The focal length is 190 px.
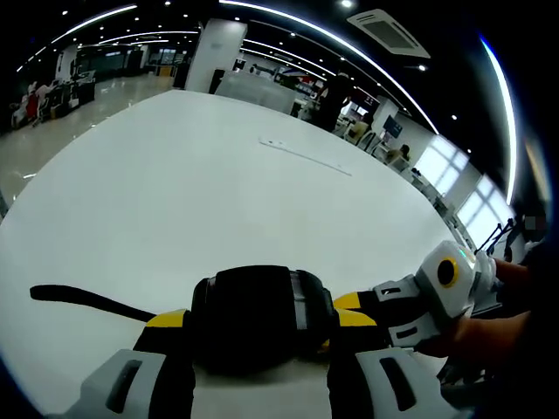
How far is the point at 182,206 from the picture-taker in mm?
202

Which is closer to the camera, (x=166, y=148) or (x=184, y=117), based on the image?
(x=166, y=148)

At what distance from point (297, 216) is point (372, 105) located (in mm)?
6639

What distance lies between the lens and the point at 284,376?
0.113m

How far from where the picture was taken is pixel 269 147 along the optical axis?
1.325 feet

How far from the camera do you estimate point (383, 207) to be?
417 mm

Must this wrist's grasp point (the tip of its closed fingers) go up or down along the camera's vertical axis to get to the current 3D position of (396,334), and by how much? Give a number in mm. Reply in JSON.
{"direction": "down", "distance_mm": 51}

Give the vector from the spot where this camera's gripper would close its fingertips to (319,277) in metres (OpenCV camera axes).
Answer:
(0.053, 0.006, 0.083)

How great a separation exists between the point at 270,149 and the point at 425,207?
87.4 centimetres

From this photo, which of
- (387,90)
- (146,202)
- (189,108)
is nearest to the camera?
(146,202)

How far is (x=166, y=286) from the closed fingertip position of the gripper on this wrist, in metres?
0.095

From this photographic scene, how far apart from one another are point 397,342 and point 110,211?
1.086 ft

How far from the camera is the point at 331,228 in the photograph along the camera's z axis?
270mm

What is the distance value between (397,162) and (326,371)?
4.094 metres

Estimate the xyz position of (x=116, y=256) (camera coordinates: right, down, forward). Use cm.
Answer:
(-14.8, 3.4, 13.1)

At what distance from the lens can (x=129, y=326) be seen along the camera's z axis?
9.8 centimetres

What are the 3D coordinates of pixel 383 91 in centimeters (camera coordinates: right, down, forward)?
(378.7, -429.5, 408.1)

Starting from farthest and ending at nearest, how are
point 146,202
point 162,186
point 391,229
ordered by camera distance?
1. point 391,229
2. point 162,186
3. point 146,202

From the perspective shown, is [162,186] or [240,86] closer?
[162,186]

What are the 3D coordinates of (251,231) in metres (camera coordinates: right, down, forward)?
(-0.021, 0.013, 0.213)

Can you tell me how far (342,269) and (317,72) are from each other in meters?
6.242

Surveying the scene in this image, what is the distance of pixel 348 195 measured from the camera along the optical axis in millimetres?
376

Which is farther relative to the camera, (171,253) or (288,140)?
(288,140)

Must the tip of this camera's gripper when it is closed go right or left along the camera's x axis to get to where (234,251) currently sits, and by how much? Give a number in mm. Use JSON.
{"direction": "left", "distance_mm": 40}

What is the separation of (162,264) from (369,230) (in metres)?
0.326

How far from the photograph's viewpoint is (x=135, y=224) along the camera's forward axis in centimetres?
16.1

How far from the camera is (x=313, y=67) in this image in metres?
4.055
